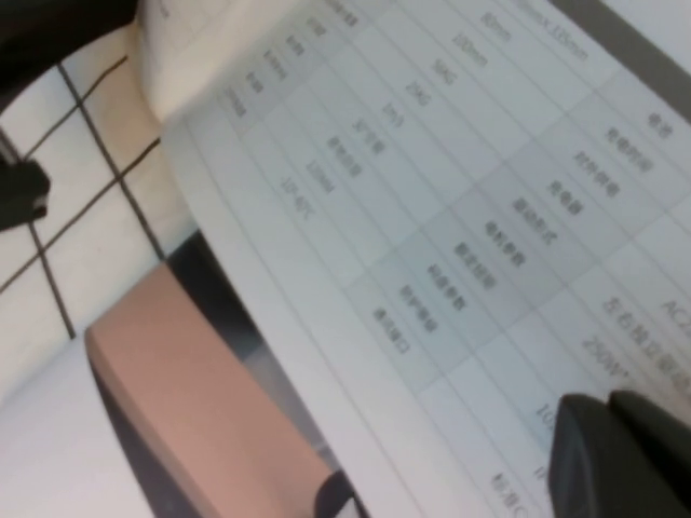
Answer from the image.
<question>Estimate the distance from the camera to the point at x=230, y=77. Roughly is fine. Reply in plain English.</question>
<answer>Judging by eye, the point at x=230, y=77 is 8 inches from the camera.</answer>
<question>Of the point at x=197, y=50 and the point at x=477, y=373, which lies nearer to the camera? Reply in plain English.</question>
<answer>In the depth comparison of the point at x=197, y=50 and the point at x=477, y=373, the closer one is the point at x=477, y=373.</answer>
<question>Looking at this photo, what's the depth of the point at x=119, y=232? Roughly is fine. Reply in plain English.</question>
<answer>The camera is separated from the point at x=119, y=232 by 9 inches.</answer>
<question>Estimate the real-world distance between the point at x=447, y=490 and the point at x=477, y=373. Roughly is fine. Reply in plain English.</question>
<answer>The point at x=447, y=490 and the point at x=477, y=373 are 1 inch apart.</answer>
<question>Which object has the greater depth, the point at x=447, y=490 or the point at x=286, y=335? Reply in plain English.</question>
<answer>When the point at x=447, y=490 and the point at x=286, y=335 are compared by camera distance, the farther is the point at x=286, y=335.</answer>
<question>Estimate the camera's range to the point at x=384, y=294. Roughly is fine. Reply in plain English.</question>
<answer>Relative to the camera, the point at x=384, y=294 sits at a depth of 6 inches.</answer>
